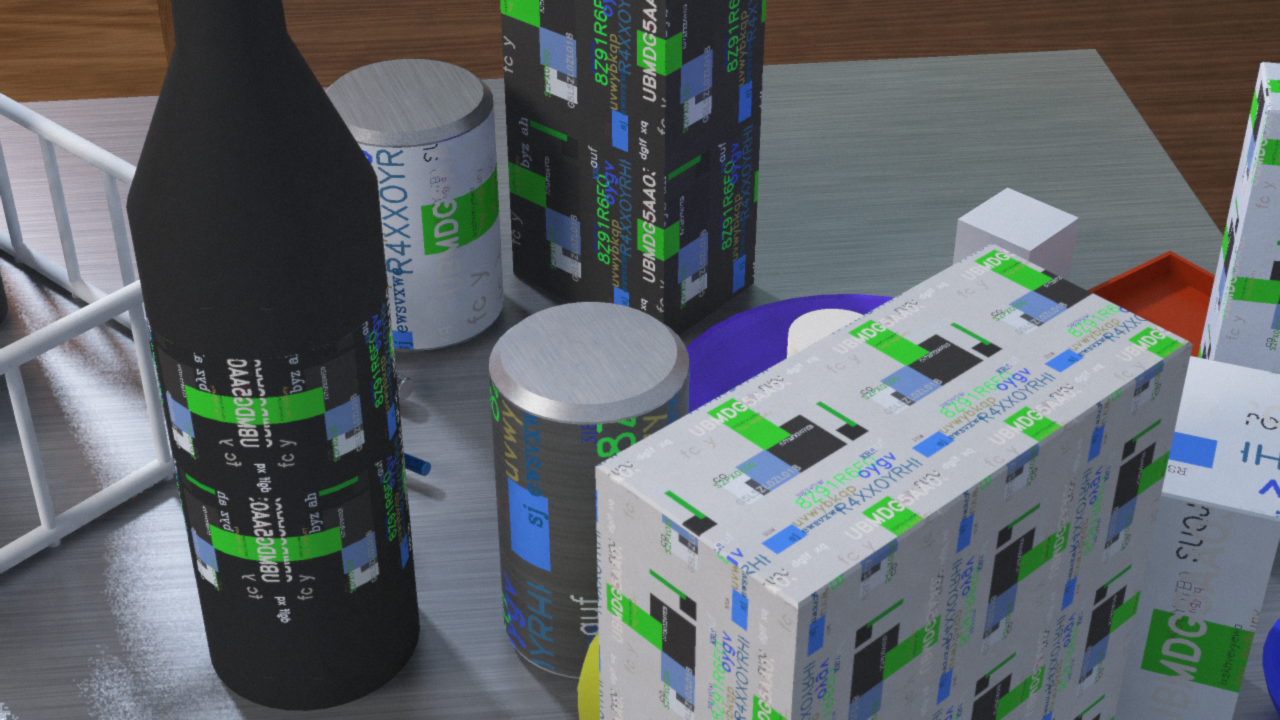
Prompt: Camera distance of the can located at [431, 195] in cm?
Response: 77.4

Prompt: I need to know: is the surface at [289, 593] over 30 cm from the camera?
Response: Yep.

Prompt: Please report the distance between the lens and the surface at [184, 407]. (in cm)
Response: 58.2

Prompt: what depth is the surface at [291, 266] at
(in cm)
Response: 54.7

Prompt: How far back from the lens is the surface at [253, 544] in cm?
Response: 60.5

